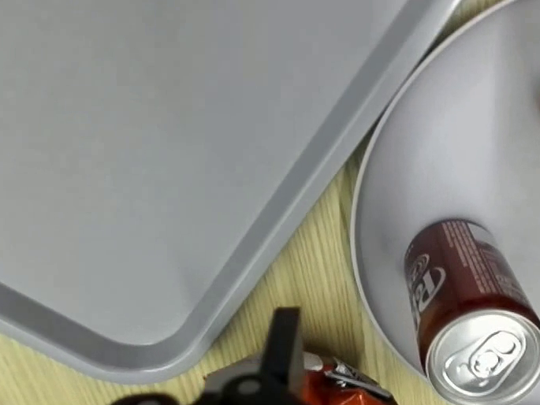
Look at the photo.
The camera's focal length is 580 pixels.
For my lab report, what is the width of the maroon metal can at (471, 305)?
5.4 cm
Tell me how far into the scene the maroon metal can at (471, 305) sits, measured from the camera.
24.5 cm
